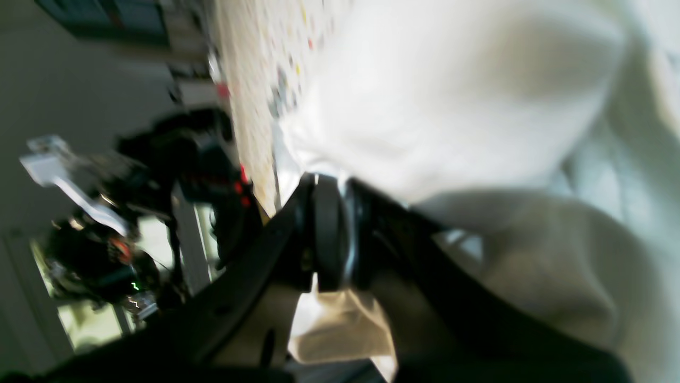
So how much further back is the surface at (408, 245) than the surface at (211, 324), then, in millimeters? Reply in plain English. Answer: My estimate is 21mm.
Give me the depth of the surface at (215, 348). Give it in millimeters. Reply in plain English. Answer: The surface at (215, 348) sits about 50mm away.
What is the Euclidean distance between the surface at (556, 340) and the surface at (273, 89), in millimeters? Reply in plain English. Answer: My estimate is 463mm.
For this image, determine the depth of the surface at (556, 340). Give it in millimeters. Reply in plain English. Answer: The surface at (556, 340) sits about 50mm away.
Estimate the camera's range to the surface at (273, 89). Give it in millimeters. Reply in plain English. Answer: About 450mm from the camera.
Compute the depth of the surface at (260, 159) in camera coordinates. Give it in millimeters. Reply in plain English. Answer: Roughly 662mm from the viewpoint.
